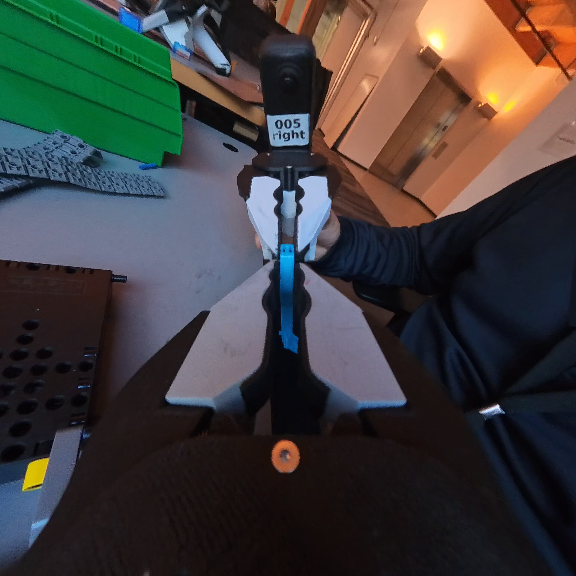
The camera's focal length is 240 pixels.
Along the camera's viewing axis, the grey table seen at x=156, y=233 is 238 mm out.
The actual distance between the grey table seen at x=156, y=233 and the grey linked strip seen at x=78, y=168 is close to 95 mm.
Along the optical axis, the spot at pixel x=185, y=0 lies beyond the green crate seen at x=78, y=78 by 233 mm.
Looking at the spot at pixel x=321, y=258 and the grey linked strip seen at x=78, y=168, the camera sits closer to the grey linked strip seen at x=78, y=168.
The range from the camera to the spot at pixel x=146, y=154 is 308 mm.
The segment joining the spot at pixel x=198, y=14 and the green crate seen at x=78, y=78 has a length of 438 mm.
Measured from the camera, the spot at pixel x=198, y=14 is 495 mm away.
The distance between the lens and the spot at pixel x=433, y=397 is 65 mm.
